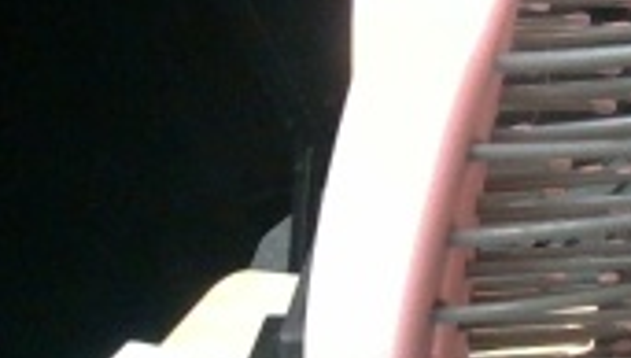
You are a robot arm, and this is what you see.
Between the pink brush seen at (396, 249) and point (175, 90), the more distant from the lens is point (175, 90).
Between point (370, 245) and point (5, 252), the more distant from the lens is point (5, 252).
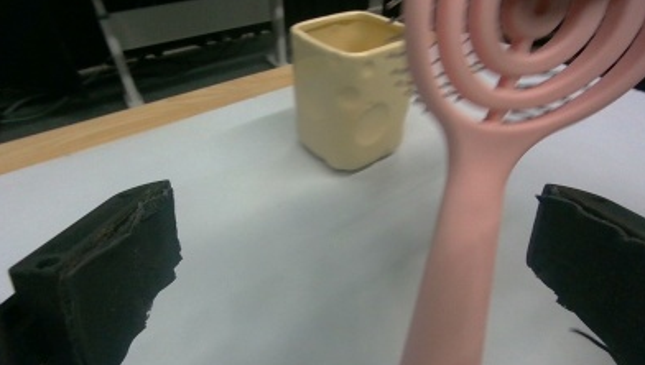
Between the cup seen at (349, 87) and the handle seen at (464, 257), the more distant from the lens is the cup.
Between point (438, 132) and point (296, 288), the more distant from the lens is point (438, 132).
